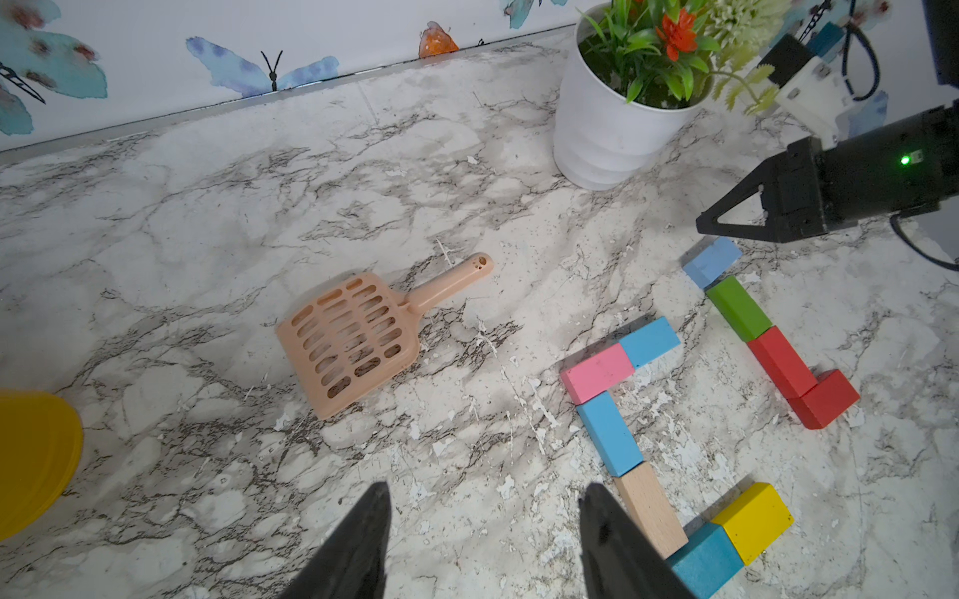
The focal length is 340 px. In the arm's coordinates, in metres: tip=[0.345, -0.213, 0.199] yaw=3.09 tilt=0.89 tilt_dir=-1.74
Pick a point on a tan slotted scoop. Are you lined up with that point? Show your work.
Tan slotted scoop: at (352, 337)
Where the gripper would land if it went straight down: (450, 475)
Offset right in the picture ~ -0.082 m
Offset up in the picture ~ 0.095 m
Picture right, in the arm's axes = (cos(yaw), sin(yaw)) = (cos(3.09), sin(3.09)) = (-0.999, 0.052)
Picture up, in the arm's axes = (-sin(yaw), cos(yaw)) = (-0.052, -0.999)
Move = offset right * picture right + offset up * picture up = -0.082 * (-0.999, 0.052) + 0.095 * (-0.052, -0.999) = (0.077, -0.099) m
Goal = tip + move = (0.345, -0.213) + (0.077, -0.099) = (0.422, -0.312) m
Length of the move = sqrt(0.077**2 + (-0.099)**2) = 0.125 m
Lined up (within 0.02 m)? 0.125 >= 0.02, so no
